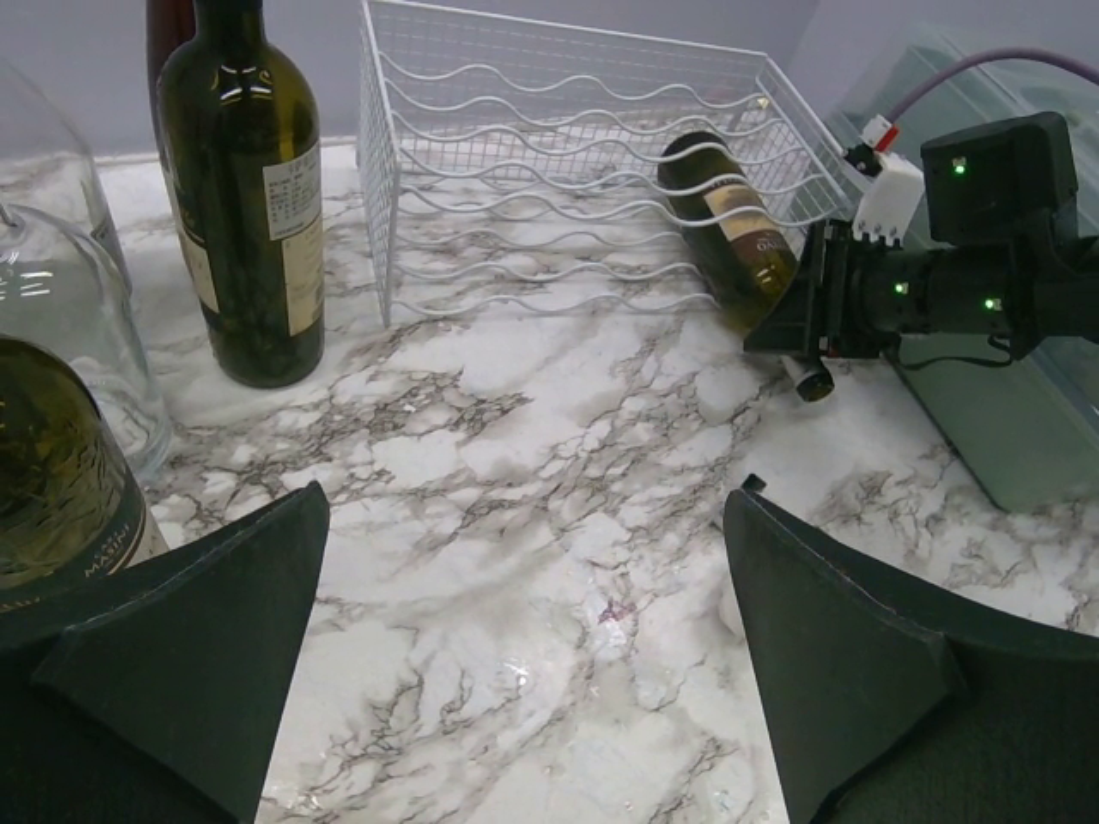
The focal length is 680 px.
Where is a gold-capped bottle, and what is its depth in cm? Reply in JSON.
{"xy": [746, 258], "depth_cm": 56.6}
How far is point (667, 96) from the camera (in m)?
0.83
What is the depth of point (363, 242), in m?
0.56
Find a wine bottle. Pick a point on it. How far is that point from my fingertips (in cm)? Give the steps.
Where the fingertips would meet: pixel (524, 505), depth: about 14.9 cm
Wine bottle: pixel (237, 107), depth: about 31.1 cm
Forward = object depth - fingertip depth = 31.1 - 14.9 = 16.2 cm
Right of the fingertips: about -14.1 cm
Down from the fingertips: about -16.5 cm
Total distance = sqrt(forward^2 + right^2 + down^2) = sqrt(16.2^2 + (-14.1)^2 + (-16.5)^2) = 27.1 cm
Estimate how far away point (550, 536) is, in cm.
44.7
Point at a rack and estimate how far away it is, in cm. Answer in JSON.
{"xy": [517, 136], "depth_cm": 67.0}
